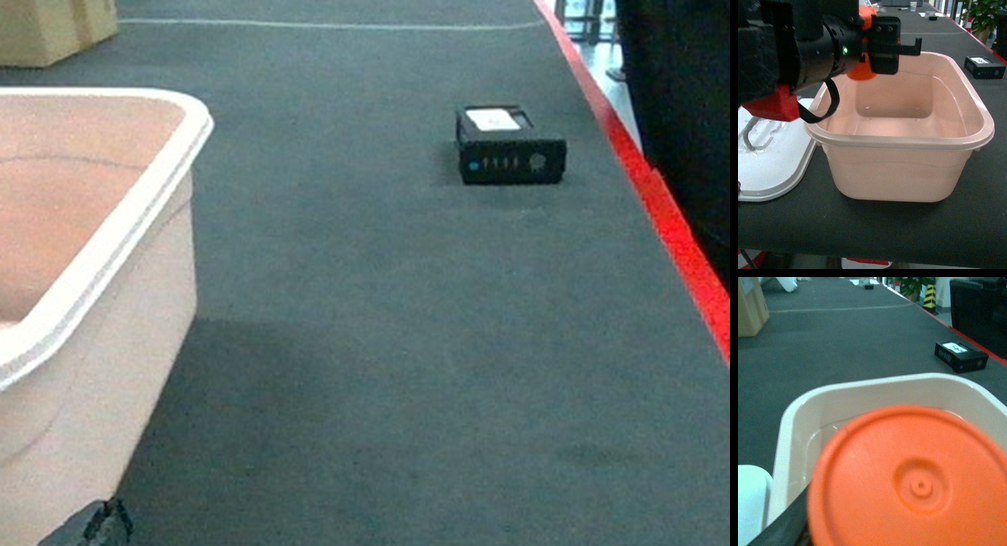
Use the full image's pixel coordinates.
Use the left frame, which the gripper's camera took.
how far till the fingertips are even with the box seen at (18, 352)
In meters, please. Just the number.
0.142
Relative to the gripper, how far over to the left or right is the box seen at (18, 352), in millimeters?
124 left
